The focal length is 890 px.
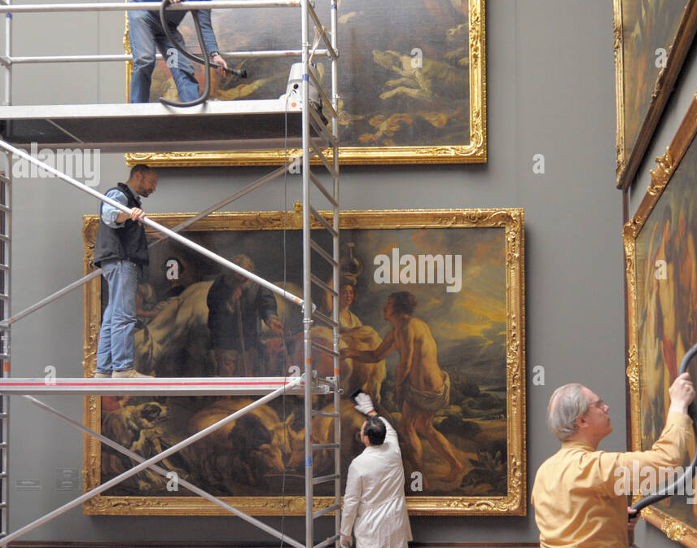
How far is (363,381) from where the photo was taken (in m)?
8.04

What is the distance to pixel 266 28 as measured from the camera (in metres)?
8.50

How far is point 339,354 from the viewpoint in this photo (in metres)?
8.04

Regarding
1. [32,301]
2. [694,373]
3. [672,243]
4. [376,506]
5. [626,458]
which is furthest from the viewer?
[32,301]

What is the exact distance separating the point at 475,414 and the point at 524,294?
115 cm

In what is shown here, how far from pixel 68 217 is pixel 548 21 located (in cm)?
480

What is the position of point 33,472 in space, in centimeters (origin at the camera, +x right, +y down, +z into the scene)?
(-286, 181, 832)

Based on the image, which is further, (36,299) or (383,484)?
(36,299)

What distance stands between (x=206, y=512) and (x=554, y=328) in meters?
3.51

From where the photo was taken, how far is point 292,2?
661 centimetres

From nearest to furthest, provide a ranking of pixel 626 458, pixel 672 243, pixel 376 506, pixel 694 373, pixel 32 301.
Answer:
pixel 626 458 → pixel 694 373 → pixel 672 243 → pixel 376 506 → pixel 32 301

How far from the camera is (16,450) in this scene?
27.4 feet

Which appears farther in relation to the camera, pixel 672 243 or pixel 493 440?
pixel 493 440

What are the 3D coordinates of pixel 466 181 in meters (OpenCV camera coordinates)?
(1.09, -0.85, 8.15)

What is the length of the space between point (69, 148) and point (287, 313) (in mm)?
2341

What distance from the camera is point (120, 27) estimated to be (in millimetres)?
8686

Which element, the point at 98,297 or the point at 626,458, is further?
the point at 98,297

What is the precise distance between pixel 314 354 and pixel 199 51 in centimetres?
299

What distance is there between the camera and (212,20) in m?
8.57

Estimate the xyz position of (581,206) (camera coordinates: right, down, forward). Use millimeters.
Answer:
(2107, -612, 7961)

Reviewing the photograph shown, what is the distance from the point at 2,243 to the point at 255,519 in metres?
3.58

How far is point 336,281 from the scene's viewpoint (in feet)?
25.3

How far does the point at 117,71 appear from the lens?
866cm
